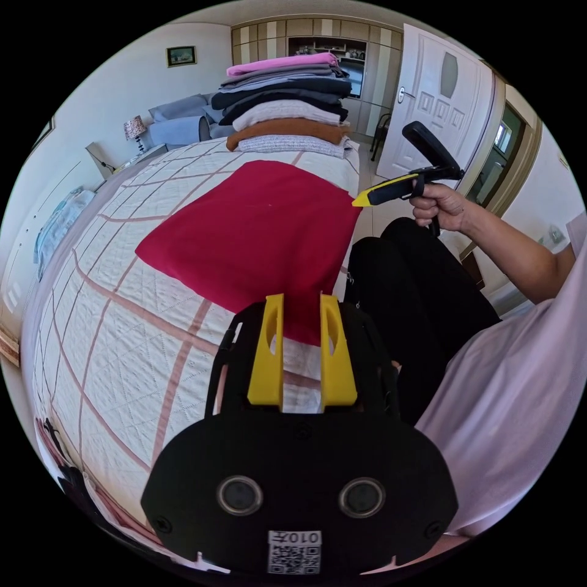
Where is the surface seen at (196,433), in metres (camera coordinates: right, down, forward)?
(-0.034, 0.046, 0.042)

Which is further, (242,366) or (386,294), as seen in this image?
(386,294)

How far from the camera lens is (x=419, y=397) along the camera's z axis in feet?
0.613

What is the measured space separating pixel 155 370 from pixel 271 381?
179 millimetres

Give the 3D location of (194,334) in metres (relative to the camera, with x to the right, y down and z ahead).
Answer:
(-0.114, 0.039, 0.171)

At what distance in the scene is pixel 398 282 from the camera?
27.9 cm

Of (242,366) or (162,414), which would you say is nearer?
(242,366)

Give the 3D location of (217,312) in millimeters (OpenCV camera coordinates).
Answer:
(-90, 15, 185)

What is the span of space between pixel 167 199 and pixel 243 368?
1.550 ft

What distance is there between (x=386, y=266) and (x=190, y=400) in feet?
1.206

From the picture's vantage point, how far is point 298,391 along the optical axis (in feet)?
0.570

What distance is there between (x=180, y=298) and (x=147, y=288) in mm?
73

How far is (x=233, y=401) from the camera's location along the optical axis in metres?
0.060

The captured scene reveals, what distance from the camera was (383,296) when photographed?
0.931ft

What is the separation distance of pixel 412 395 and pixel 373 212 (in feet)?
4.878

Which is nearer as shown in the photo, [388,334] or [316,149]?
[388,334]

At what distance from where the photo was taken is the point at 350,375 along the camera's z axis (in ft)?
0.227

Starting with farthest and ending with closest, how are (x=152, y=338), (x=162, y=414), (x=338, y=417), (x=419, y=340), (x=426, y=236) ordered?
(x=426, y=236) → (x=419, y=340) → (x=152, y=338) → (x=162, y=414) → (x=338, y=417)

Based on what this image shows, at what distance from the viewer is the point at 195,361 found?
0.519ft

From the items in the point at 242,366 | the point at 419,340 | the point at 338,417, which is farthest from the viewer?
the point at 419,340

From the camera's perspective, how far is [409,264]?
295 millimetres

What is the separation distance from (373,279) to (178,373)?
33.7 centimetres

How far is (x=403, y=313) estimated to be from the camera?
0.255 meters
